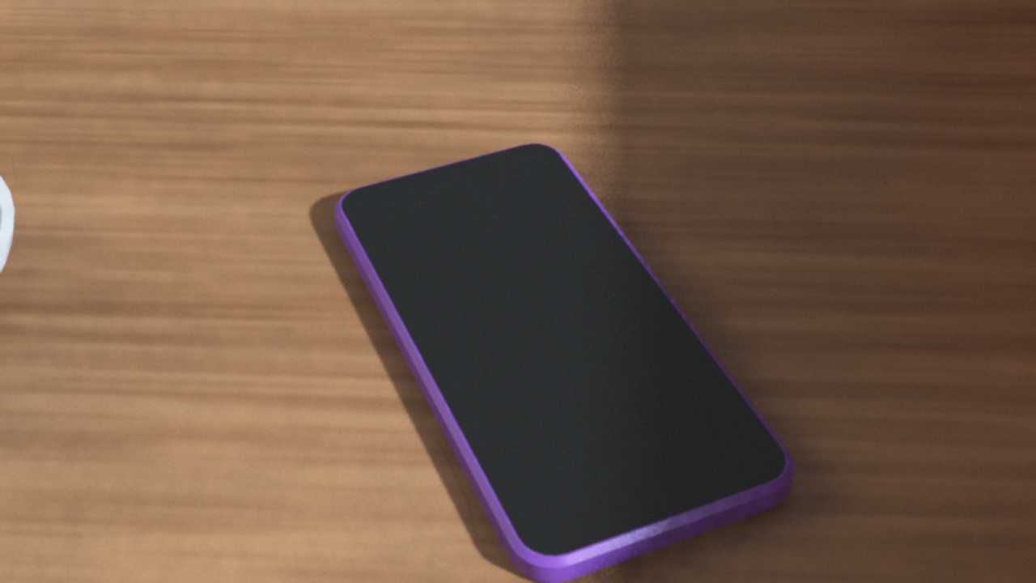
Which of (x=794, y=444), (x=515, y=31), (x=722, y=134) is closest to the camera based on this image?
(x=794, y=444)

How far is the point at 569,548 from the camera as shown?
0.991 ft

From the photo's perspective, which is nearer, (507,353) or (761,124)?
(507,353)

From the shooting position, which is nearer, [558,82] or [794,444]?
[794,444]

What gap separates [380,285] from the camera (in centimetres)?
36.5

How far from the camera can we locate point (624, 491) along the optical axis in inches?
12.34

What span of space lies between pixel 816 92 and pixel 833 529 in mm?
172

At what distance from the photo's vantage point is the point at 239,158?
42.0cm

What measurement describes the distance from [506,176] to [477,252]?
0.03 metres

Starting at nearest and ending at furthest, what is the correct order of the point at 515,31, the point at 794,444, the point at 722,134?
the point at 794,444
the point at 722,134
the point at 515,31

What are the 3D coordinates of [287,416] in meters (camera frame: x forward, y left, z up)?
(0.343, 0.055, -0.030)

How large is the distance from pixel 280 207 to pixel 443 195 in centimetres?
4.8

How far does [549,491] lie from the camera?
1.029 feet

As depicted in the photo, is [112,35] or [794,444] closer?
[794,444]

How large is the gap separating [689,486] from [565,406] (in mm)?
36

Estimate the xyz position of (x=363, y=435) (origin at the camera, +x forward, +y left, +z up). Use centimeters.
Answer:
(33.8, 3.6, -3.4)

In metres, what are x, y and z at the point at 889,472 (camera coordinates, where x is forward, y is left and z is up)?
(0.327, -0.085, -0.041)

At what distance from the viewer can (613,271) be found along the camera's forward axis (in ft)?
1.21

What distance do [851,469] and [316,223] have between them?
0.16 meters

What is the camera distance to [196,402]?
346 mm

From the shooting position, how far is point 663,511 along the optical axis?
0.31 meters

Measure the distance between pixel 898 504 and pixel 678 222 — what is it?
0.357 ft

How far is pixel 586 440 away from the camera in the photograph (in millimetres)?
325
